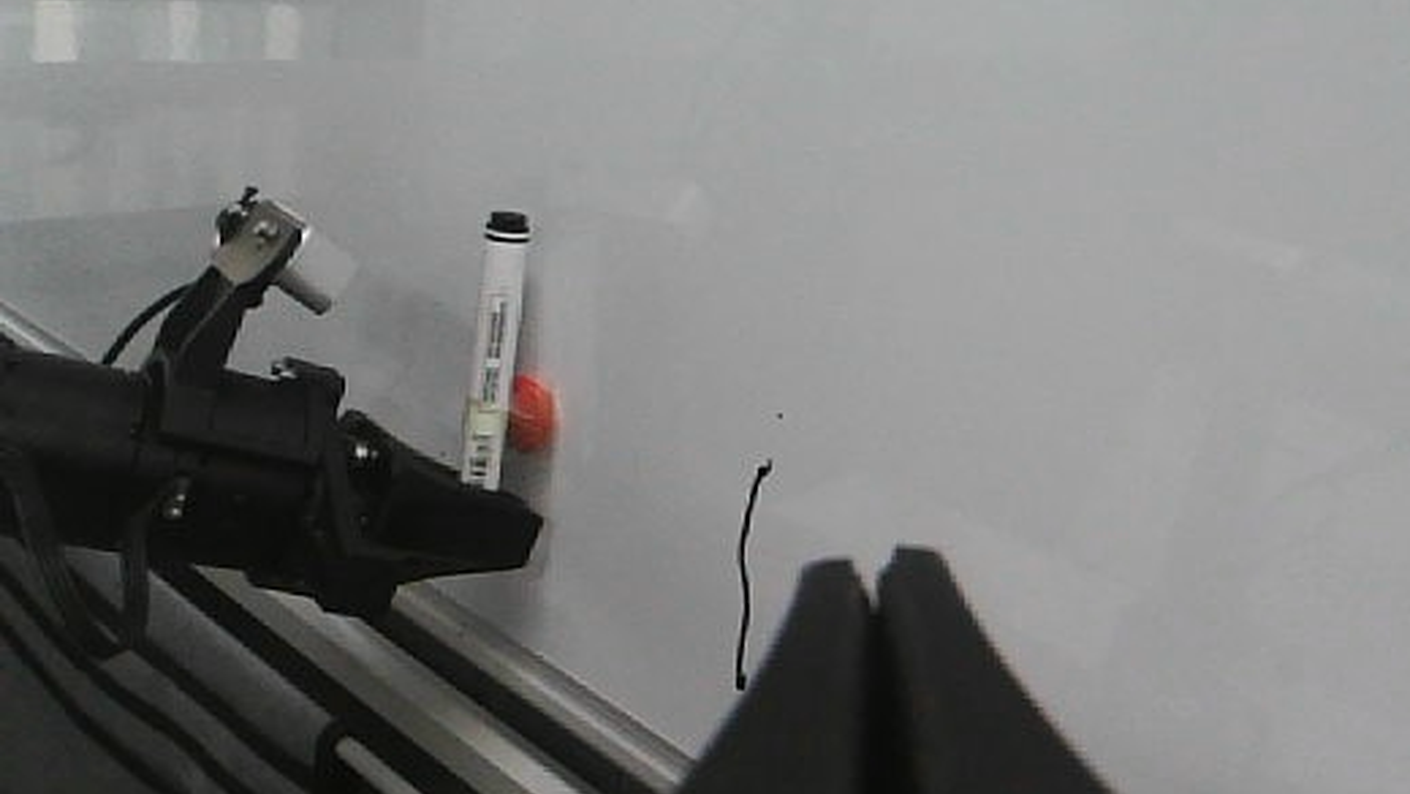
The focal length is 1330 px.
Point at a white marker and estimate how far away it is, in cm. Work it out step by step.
Position in the image: (509, 227)
Endpoints: (480, 484), (510, 214)
Span in pixels = √((510 − 480)² + (484 − 214)²) = 272 px
Physical span ≈ 10.1 cm
Distance = focal length × physical span ÷ span in pixels = 1330 × 10.1 ÷ 272 = 49.4 cm
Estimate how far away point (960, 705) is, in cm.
8.6
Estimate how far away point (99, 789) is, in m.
0.794
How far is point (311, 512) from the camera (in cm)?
42.3
